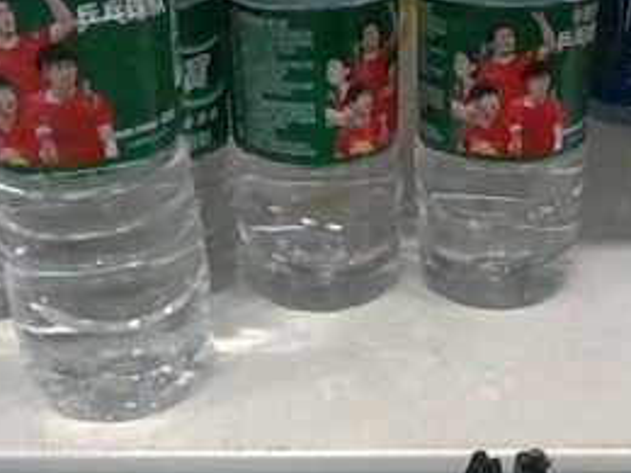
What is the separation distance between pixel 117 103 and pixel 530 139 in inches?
5.53

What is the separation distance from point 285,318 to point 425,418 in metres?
0.08

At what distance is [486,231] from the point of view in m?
0.35

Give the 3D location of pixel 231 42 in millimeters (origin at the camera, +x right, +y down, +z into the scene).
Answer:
(-28, -65, 335)

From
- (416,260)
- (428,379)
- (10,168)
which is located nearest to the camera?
(10,168)

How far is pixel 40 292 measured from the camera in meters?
0.30

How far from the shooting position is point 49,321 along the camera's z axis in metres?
0.30

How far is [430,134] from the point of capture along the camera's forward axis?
0.34 metres

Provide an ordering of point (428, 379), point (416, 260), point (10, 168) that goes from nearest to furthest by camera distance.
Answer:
point (10, 168), point (428, 379), point (416, 260)

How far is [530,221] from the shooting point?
348mm

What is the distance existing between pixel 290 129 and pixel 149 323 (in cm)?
8.2

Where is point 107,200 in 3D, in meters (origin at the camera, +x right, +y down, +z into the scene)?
(-0.058, -0.010, 0.279)

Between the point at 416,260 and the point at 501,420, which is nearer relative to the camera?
the point at 501,420

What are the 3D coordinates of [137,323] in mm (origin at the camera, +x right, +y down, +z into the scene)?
(-54, 27, 303)

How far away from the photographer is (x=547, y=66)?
1.043 feet

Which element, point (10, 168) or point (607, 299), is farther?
point (607, 299)

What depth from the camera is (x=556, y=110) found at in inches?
12.85

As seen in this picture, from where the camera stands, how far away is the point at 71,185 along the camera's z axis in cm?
27.4

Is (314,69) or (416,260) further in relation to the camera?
(416,260)

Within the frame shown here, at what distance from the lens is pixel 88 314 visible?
29.9cm

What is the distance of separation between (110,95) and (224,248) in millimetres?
122

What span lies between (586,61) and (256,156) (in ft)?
0.39

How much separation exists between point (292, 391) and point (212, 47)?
0.397ft
